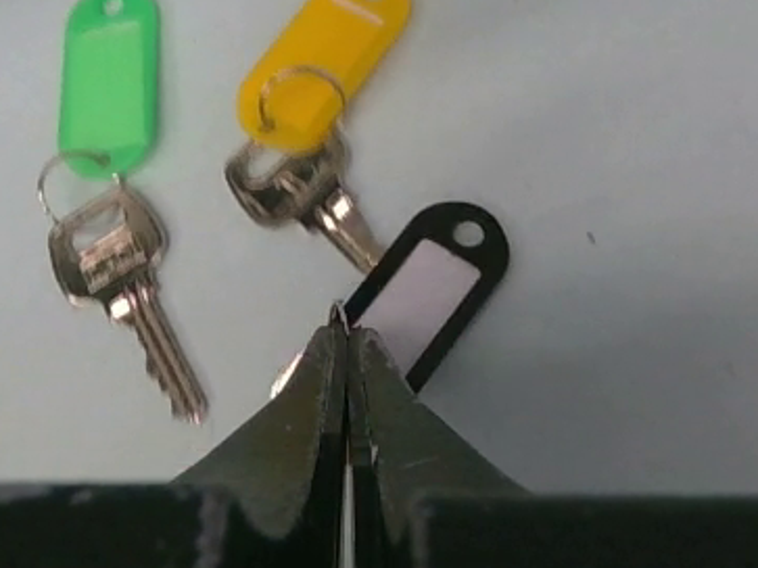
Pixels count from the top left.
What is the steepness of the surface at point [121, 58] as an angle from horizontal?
3°.
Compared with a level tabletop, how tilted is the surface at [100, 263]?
3°.
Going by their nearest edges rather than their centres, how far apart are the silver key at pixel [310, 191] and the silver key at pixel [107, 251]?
16mm.
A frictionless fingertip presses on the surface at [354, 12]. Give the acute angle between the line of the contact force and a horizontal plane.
84°.
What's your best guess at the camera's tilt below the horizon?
77°.
